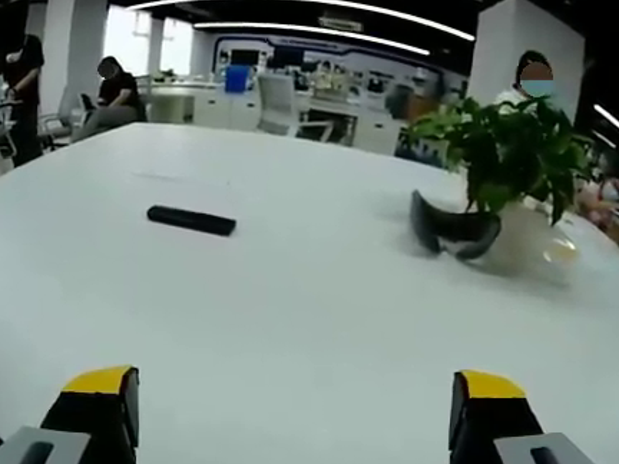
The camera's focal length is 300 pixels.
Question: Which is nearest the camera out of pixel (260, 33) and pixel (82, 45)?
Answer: Pixel (82, 45)

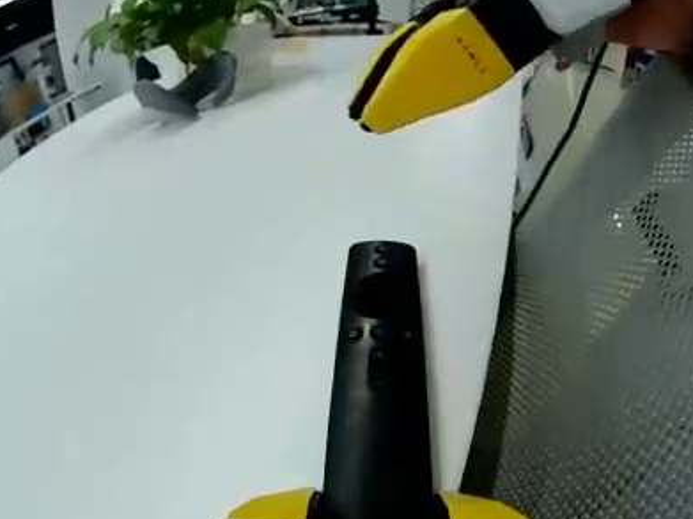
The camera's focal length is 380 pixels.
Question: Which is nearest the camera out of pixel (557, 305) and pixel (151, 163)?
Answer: Pixel (557, 305)

